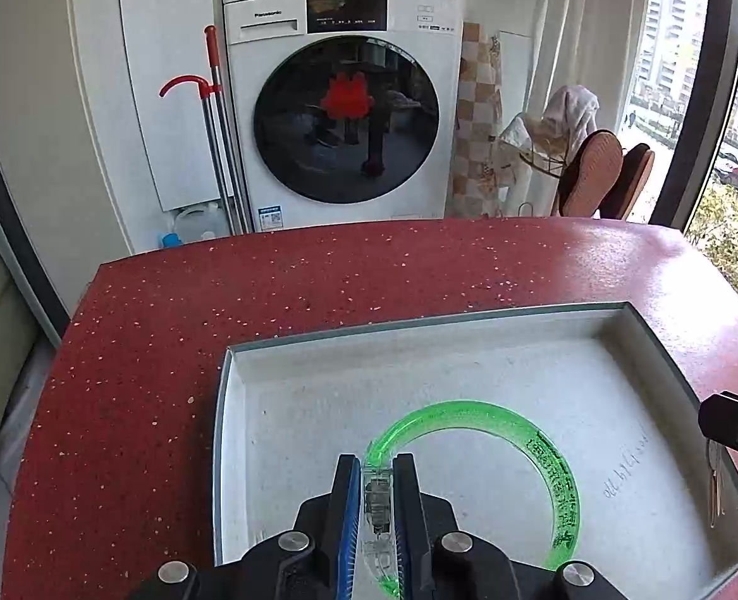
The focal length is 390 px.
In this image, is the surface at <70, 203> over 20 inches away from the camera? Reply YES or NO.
YES
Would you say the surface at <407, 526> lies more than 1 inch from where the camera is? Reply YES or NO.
YES
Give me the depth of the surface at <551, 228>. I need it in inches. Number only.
16.0
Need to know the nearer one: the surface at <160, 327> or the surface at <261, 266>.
surface at <160, 327>
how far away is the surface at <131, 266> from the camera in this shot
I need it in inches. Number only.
14.2
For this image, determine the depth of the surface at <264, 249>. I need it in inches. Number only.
14.5
